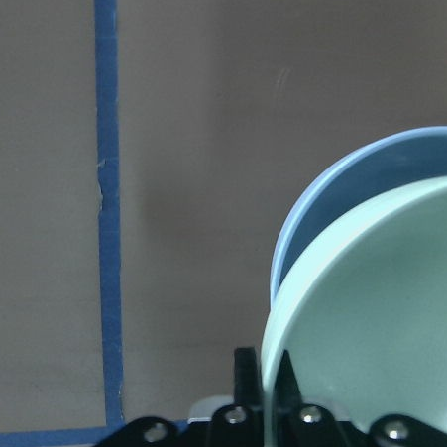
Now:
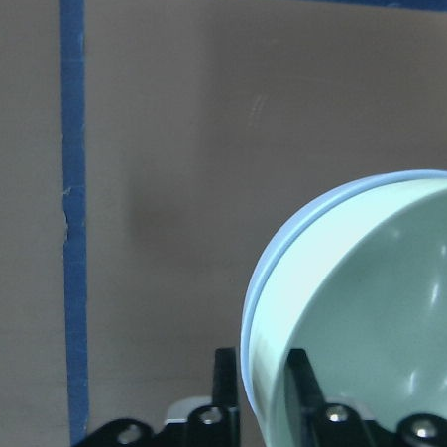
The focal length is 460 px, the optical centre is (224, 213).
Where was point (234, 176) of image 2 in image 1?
[260, 147]
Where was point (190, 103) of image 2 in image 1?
[218, 76]
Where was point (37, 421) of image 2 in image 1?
[73, 387]
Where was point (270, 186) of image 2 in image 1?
[294, 156]
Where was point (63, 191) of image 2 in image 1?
[98, 163]
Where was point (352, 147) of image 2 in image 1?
[374, 117]
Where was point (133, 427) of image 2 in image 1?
on the gripper
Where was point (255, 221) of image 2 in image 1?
[280, 190]
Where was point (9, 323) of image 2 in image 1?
[47, 291]
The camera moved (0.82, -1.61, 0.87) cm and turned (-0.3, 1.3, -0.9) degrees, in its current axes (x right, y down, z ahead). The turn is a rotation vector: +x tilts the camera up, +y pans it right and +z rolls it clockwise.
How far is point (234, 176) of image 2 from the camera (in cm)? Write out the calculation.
Match in image 1: (260, 147)
Lens distortion: small
Without the rotation = (260, 147) rotated by (0.3, -1.3, 0.9) degrees = (251, 145)
Disparity in y = 145 - 176 = -31 px
Pixels from centre = 145 - 213 = -68 px
Depth = (focal length · move down - pixels from centre · move ahead) / disparity = (460 · (-1.61) - (-68) · 0.87) / (-31) = (-740.6 - (-59.16)) / (-31) = -681.44 / (-31) = 22.0 cm
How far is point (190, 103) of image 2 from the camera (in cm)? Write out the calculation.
Match in image 1: (218, 76)
Lens distortion: small
Without the rotation = (218, 76) rotated by (0.3, -1.3, 0.9) degrees = (210, 73)
Disparity in y = 73 - 103 = -30 px
Pixels from centre = 73 - 213 = -140 px
Depth = (focal length · move down - pixels from centre · move ahead) / disparity = (460 · (-1.61) - (-140) · 0.87) / (-30) = (-740.6 - (-121.8)) / (-30) = -618.8 / (-30) = 20.6 cm
